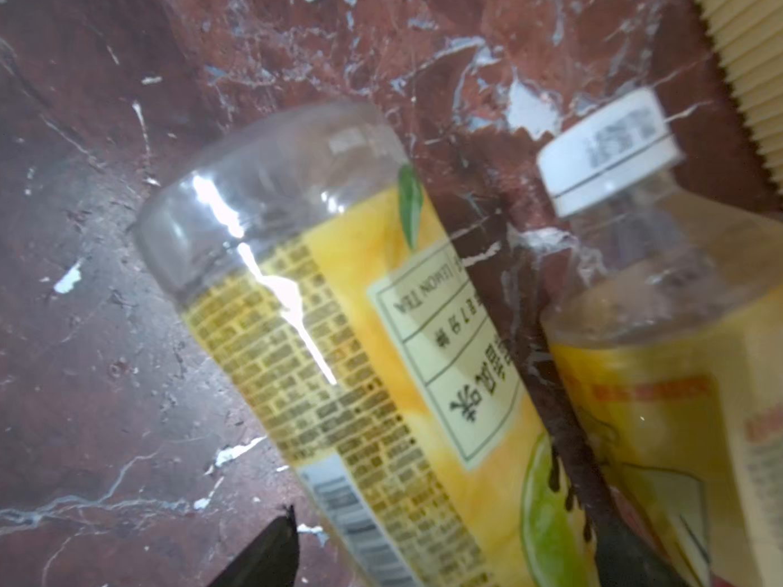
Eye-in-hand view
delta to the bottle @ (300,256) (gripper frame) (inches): left by 1; up by 3; back by 0
